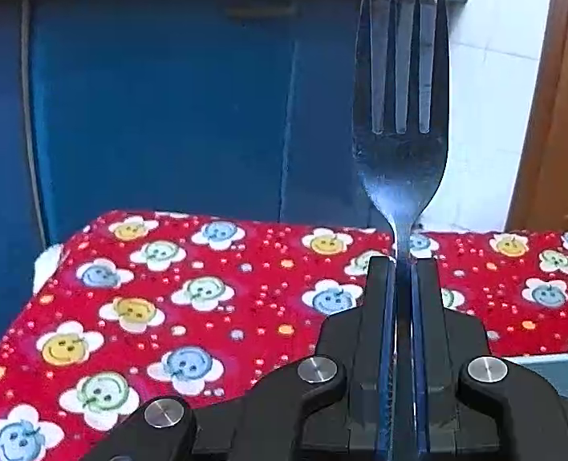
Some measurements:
> How far back from the lens is the surface at 318,450? Tell me briefly.
Depth: 7.0 cm.
> Quick one: depth of the surface at 520,329? Tell me briefly.
It's about 29.9 cm away.
> What's the camera's distance to the surface at 472,105? Tell me briefly.
The surface at 472,105 sits about 138.1 cm away.
> Distance of the surface at 83,426 from the lens? Tell me briefly.
Around 22.0 cm.
> dist the surface at 318,450 to the surface at 385,424? Tell me briefly.
I get 1.1 cm.
